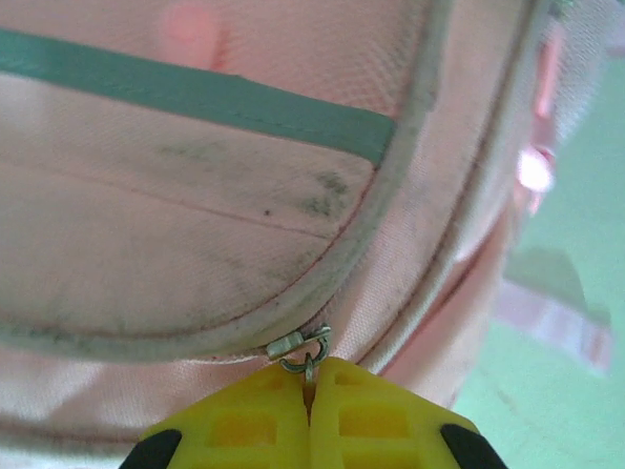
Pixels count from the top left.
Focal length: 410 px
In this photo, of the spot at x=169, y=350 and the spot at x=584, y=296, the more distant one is the spot at x=584, y=296.
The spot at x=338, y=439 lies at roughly 6 cm from the camera.
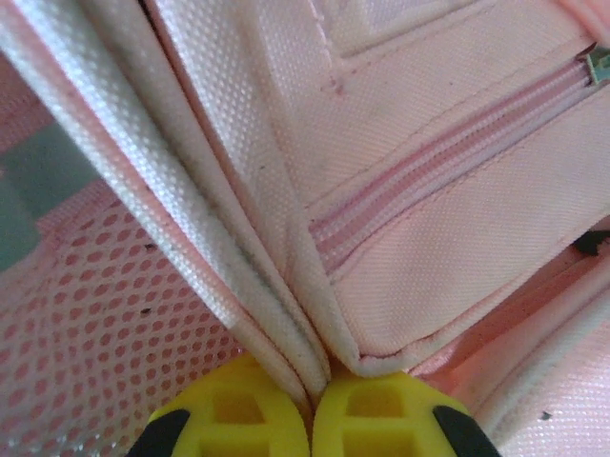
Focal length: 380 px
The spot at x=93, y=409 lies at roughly 8 cm from the camera.
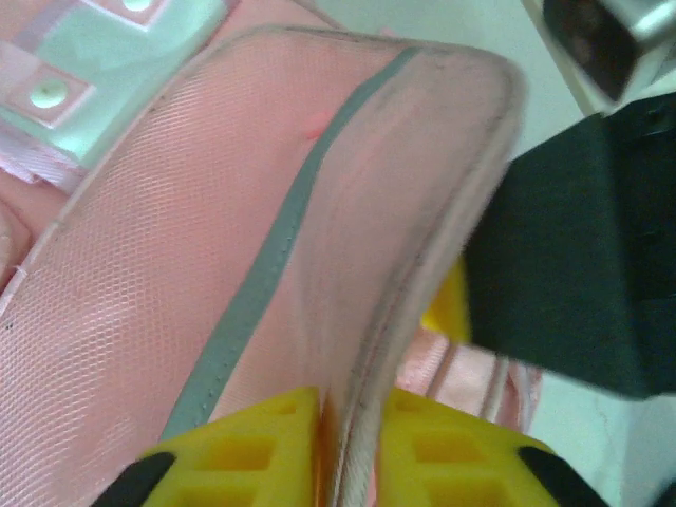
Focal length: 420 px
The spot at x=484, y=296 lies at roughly 9 cm from the camera.
